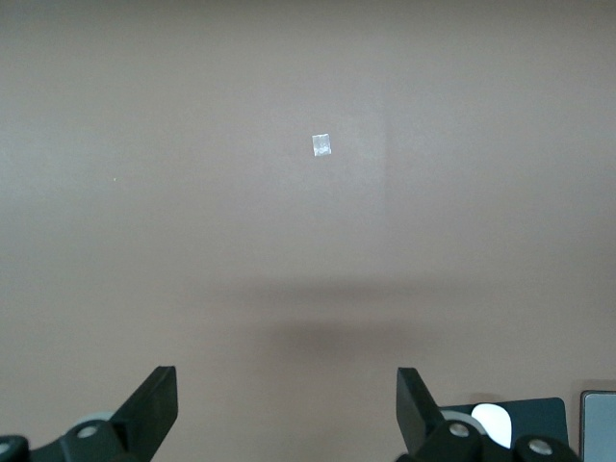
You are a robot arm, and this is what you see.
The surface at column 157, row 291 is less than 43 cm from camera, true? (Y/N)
N.
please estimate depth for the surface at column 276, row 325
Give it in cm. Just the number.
57.2
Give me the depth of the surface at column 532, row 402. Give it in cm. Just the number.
53.9
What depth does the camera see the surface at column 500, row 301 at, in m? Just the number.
0.534
